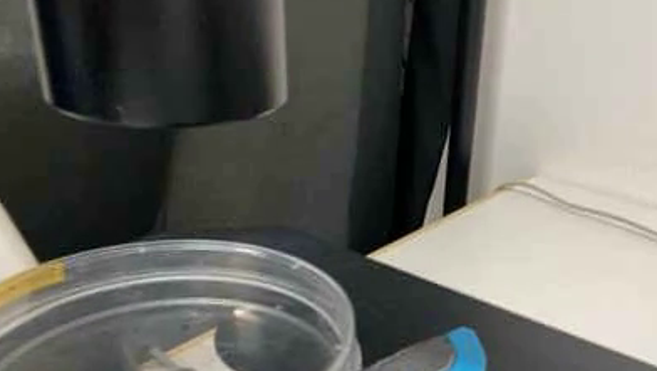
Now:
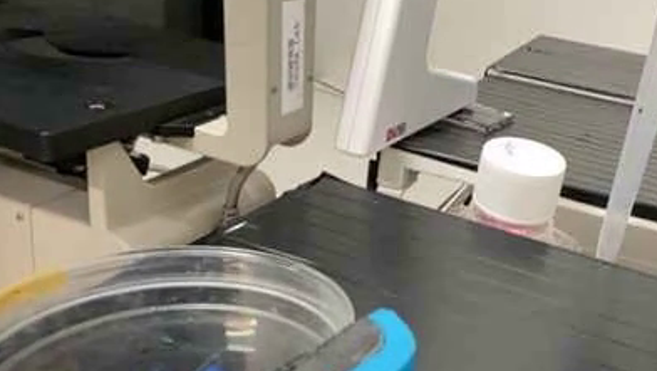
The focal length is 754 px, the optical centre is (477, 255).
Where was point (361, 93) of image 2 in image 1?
out of view
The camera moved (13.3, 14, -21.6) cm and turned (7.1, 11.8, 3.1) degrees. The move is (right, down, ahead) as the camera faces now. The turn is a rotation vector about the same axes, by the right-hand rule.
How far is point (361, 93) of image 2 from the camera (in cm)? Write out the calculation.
In image 1: out of view, so can't triangulate
Depth by eye ~ 36.6 cm
